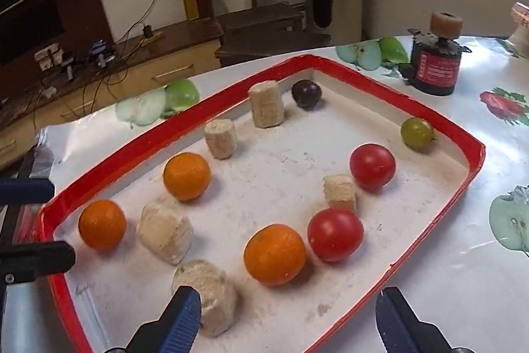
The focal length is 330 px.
Q1. Tell me if the red tomato seen at (x=335, y=230) would slide into a 0.054 m opening without touching the sides.
A1. Yep

Q2. How distant is the red tomato seen at (x=335, y=230) from the red-rimmed white tray seen at (x=276, y=170) in metres? Tell me briefly.
A2. About 0.086 m apart.

Q3. ok so the red-rimmed white tray seen at (x=276, y=170) and the red tomato seen at (x=335, y=230), which one is further away from the camera in this shot
Answer in a sentence.
A3. The red-rimmed white tray is further away.

